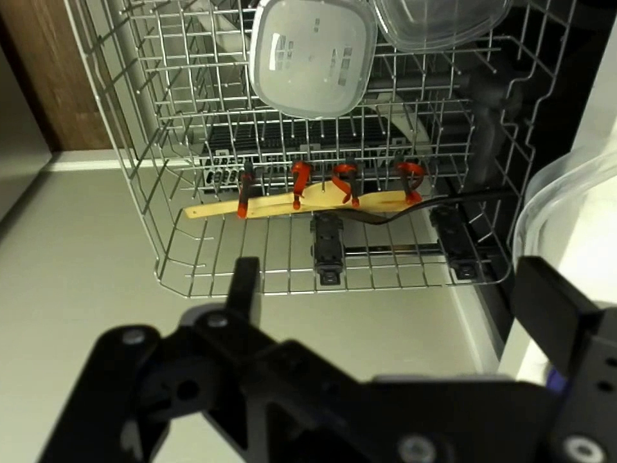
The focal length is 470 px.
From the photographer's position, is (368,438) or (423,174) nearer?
(368,438)

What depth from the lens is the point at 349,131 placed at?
79.0 centimetres

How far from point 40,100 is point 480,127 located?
3.930 feet

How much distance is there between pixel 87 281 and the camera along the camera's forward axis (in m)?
0.949

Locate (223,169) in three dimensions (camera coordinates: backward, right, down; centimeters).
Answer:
(-83.8, -15.1, -11.1)

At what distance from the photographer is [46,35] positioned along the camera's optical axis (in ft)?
3.994

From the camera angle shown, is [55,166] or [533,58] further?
[55,166]

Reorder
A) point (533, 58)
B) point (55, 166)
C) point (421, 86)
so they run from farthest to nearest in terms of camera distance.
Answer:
point (55, 166) → point (421, 86) → point (533, 58)

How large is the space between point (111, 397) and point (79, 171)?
134.8 centimetres

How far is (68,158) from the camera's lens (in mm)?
1331

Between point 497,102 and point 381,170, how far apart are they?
8.28 inches

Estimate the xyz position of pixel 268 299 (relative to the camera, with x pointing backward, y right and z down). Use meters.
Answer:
(-0.934, -0.080, 0.135)

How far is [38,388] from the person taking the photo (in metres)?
0.767

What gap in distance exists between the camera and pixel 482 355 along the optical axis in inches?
30.57

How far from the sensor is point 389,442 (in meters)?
0.070

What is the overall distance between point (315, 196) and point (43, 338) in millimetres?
553

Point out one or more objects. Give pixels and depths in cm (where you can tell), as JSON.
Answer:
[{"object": "bowl", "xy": [312, 61], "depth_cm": 57.8}, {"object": "clear tub", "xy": [440, 22]}, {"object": "rack", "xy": [286, 294]}]

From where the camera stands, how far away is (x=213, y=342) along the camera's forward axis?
0.107 metres
